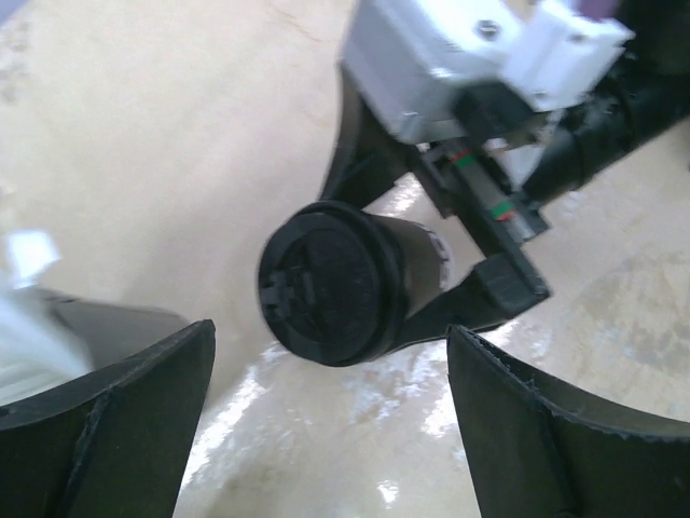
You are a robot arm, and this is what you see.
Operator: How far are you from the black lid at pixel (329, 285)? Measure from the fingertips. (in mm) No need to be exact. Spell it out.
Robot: seventy millimetres
